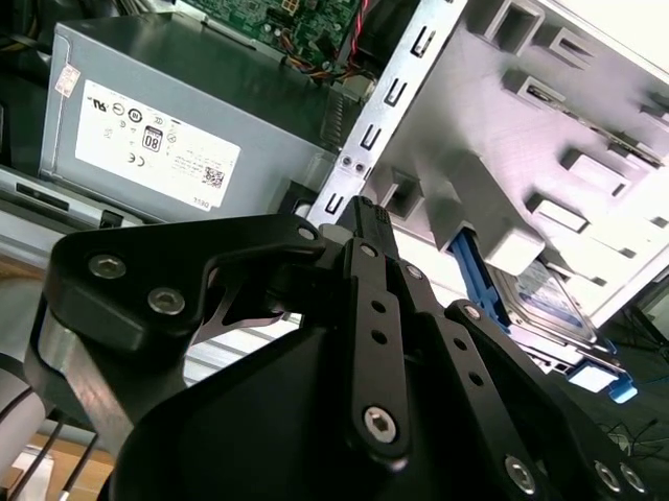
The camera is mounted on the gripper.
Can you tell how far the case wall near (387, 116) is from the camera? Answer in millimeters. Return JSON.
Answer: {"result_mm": 181}
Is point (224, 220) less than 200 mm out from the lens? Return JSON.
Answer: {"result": true}
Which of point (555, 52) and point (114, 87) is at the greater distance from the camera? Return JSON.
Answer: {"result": "point (555, 52)"}
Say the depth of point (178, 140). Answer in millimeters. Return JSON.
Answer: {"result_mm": 206}
